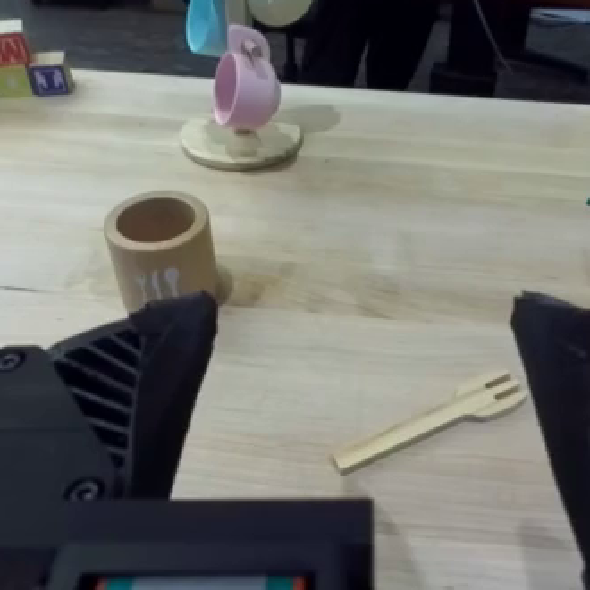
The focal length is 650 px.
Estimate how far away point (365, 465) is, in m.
0.321
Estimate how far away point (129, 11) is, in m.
3.023
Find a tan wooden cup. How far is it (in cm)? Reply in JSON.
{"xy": [158, 226], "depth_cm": 39.6}
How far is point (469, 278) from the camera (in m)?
0.431
